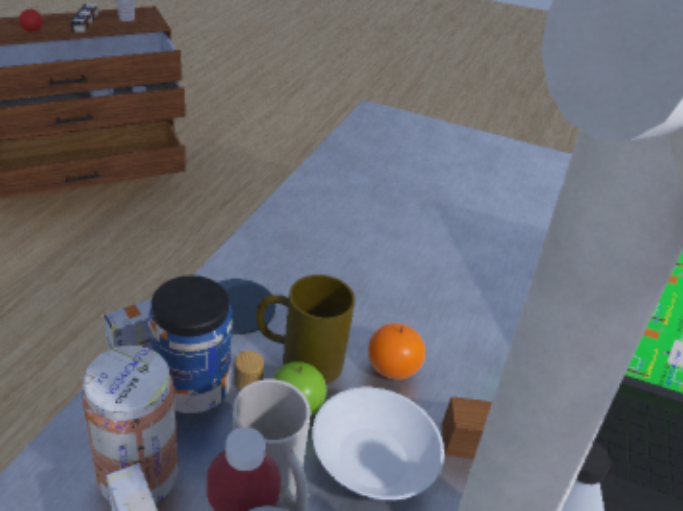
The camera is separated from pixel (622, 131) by 247 millimeters.
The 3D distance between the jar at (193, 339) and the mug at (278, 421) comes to 119 millimeters.
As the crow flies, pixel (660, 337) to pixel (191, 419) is 526 millimeters.
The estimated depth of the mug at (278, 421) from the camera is 655 millimeters.
